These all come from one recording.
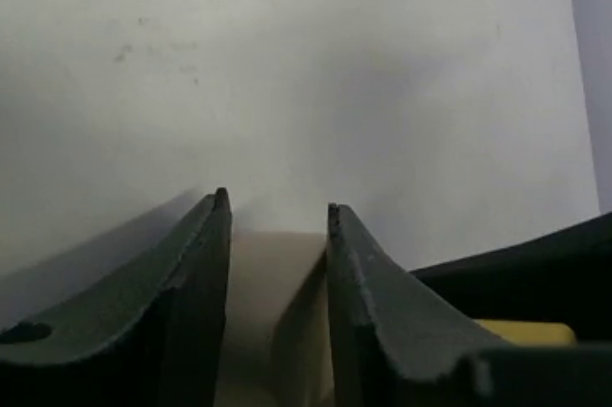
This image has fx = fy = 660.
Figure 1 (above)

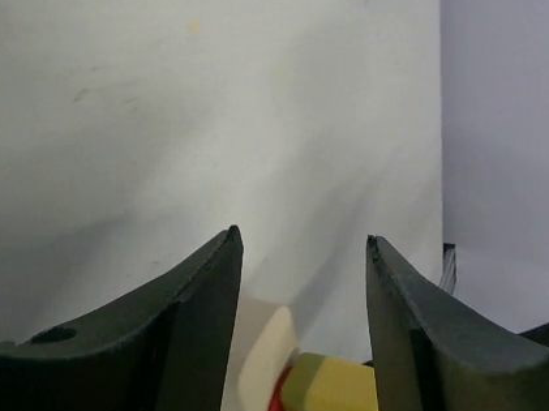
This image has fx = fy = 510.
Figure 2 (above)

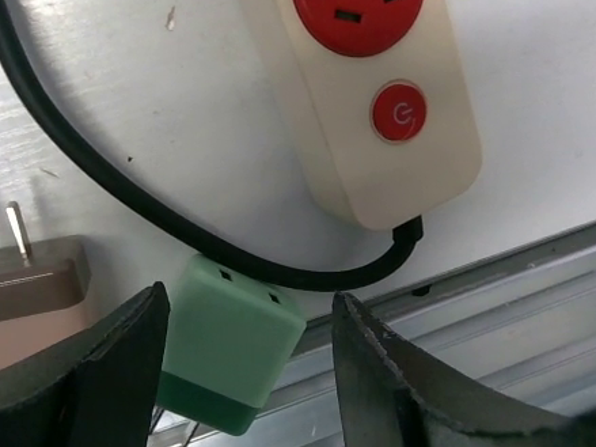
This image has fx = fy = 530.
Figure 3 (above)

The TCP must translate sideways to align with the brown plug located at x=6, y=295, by 6.6 centimeters to the left.
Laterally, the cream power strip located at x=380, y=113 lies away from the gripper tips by 3.6 centimeters to the right.
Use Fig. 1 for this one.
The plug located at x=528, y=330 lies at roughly 15.8 centimeters from the camera.
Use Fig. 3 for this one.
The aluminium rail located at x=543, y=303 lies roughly 13.3 centimeters from the fingertips.
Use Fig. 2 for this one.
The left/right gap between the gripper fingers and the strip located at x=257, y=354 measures 2.0 centimeters to the left.
